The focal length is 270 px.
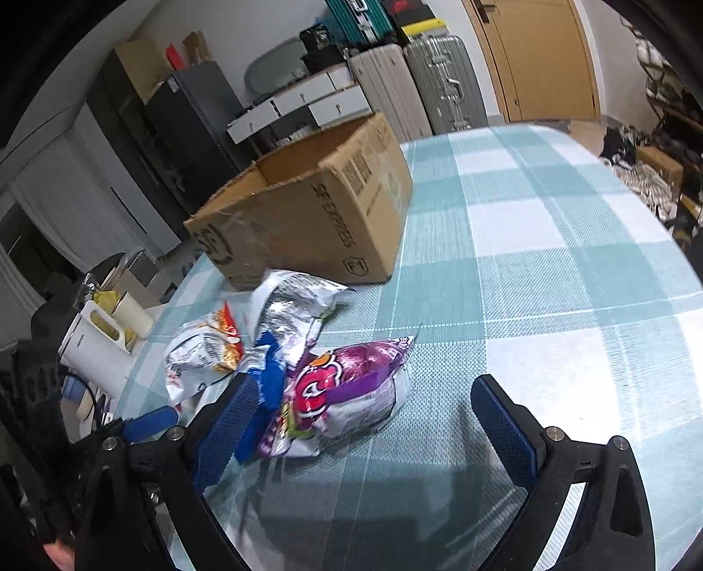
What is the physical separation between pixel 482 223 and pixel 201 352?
289 millimetres

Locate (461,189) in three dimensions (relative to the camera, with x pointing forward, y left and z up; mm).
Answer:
(288, -116, 135)

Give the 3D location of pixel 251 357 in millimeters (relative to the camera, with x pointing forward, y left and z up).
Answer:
(178, 80, -39)

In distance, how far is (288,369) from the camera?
0.194m

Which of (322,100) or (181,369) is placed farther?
(322,100)

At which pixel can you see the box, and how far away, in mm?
[307, 219], 196 mm

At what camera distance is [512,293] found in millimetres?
175

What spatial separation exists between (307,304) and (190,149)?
2540mm

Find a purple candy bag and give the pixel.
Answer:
[351,390]

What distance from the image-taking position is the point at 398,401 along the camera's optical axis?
0.135m

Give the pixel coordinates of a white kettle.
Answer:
[94, 346]

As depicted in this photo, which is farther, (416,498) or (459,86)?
(459,86)

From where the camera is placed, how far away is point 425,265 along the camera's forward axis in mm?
228

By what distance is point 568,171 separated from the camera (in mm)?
240

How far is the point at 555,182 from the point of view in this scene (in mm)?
234

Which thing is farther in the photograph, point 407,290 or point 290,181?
point 407,290

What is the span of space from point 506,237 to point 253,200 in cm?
21.8

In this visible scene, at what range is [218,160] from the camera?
1.821 meters

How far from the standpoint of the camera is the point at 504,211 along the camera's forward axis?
0.771ft

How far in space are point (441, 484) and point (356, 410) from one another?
68 mm

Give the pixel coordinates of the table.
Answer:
(548, 272)
